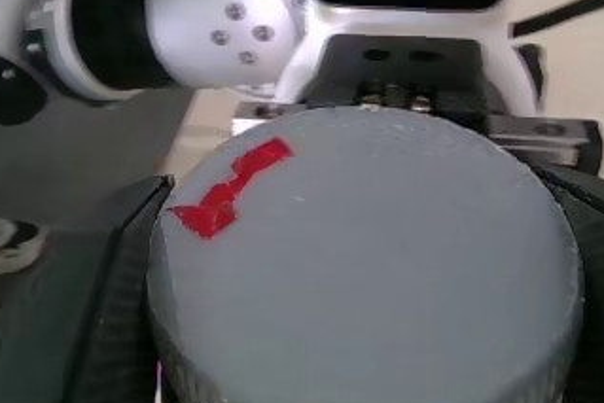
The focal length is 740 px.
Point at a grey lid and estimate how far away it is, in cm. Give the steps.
Position in the image: (370, 335)
Edges: (150, 298), (580, 298)
Size in pixels = 580 - 150 = 430 px
Actual size ~ 4.5 cm
Depth = focal length * actual size / size in pixels = 740 * 4.5 / 430 = 7.7 cm
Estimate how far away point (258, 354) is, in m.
0.07
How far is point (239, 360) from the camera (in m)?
0.07
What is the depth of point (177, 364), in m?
0.07
